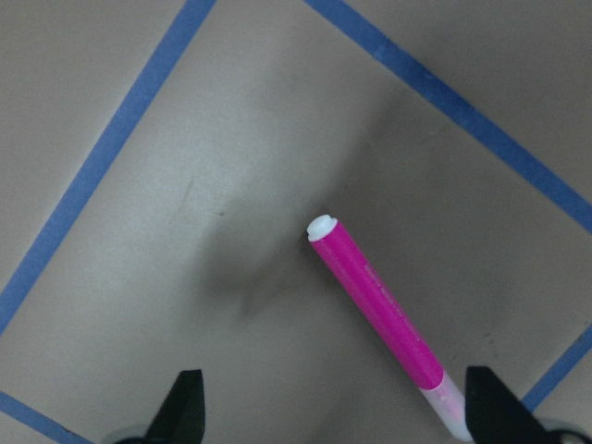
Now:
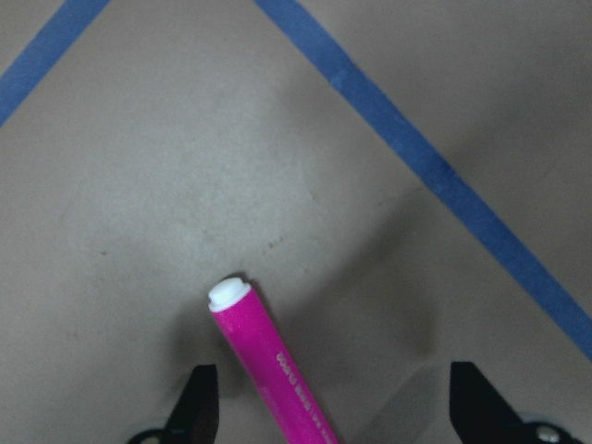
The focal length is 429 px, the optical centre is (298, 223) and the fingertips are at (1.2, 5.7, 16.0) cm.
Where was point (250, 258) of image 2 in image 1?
[332, 199]
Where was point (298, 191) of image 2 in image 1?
[361, 143]
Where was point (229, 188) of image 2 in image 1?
[310, 149]
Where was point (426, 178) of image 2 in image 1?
[454, 116]
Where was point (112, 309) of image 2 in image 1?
[232, 254]
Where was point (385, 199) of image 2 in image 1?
[425, 137]
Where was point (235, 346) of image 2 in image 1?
[331, 266]
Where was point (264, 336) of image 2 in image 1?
[352, 255]
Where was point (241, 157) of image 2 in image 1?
[316, 123]
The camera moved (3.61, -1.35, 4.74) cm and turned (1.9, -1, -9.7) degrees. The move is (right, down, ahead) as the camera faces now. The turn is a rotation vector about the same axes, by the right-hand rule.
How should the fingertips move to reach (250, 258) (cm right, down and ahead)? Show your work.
In image 1: (332, 199)
Lens distortion: small
Corrected for the turn = (332, 199) rotated by (-1.9, 1, 9.7) degrees = (342, 220)
Disparity in x = 342 - 250 = 92 px
Pixels from centre = 342 - 298 = 44 px
Depth = (focal length · move right - pixels from centre · move ahead) / disparity = (429 · 3.61 - 44 · 4.74) / 92 = (1548.69 - 208.56) / 92 = 1340.13 / 92 = 14.6 cm
Right of the camera = (x - centre x) · depth / focal length = (250 - 298) · 14.6 / 429 = -1.6 cm
Down from the camera = (y - centre y) · depth / focal length = (258 - 223) · 14.6 / 429 = 1.2 cm
From the fingertips = (right, down, depth) - fingertips = (-1.6, 1.2, 14.6) - (1.2, 5.7, 16.0) = (-2.8, -4.5, -1.4) cm
Is that point where the fingertips would close? no
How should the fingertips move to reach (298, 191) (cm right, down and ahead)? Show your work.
In image 1: (361, 143)
Lens distortion: small
Corrected for the turn = (361, 143) rotated by (-1.9, 1, 9.7) degrees = (380, 170)
Disparity in x = 380 - 298 = 82 px
Pixels from centre = 380 - 298 = 82 px
Depth = (focal length · move right - pixels from centre · move ahead) / disparity = (429 · 3.61 - 82 · 4.74) / 82 = (1548.69 - 388.68) / 82 = 1160.01 / 82 = 14.1 cm
Right of the camera = (x - centre x) · depth / focal length = (298 - 298) · 14.1 / 429 = 0.0 cm
Down from the camera = (y - centre y) · depth / focal length = (191 - 223) · 14.1 / 429 = -1.1 cm
From the fingertips = (right, down, depth) - fingertips = (0.0, -1.1, 14.1) - (1.2, 5.7, 16.0) = (-1.2, -6.8, -1.9) cm
Is that point where the fingertips would close? no
